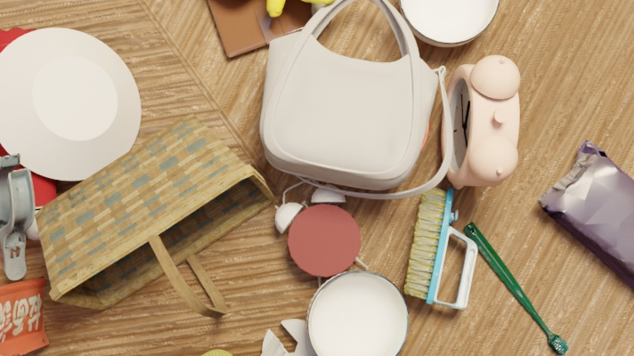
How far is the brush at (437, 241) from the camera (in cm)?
94.0
